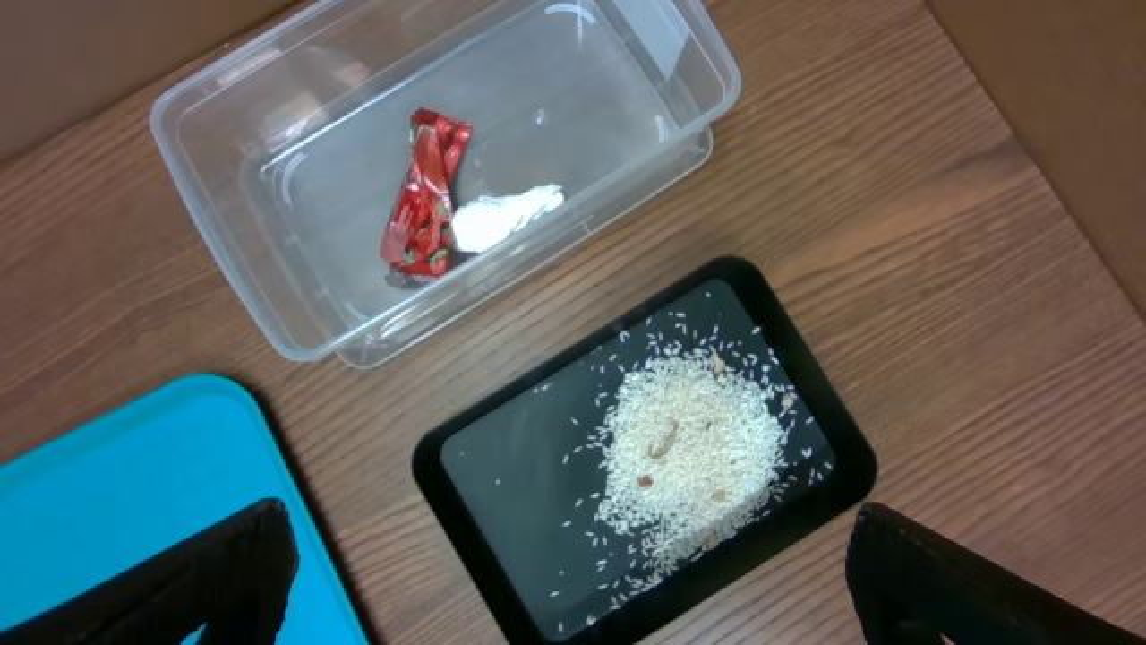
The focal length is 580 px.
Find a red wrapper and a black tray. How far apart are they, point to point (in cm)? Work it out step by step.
Red wrapper: pixel (416, 242), depth ≈ 39.7 cm
Black tray: pixel (504, 486), depth ≈ 42.1 cm
Offset in the image plane ≈ 18.2 cm
Depth offset = 42.1 − 39.7 = 2.4 cm
Total distance = √(offset in the image plane² + depth offset²) = √(18.2² + 2.4²) = 18.4 cm
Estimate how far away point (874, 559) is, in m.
0.087
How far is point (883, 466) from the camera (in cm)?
42.3
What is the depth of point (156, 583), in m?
0.066
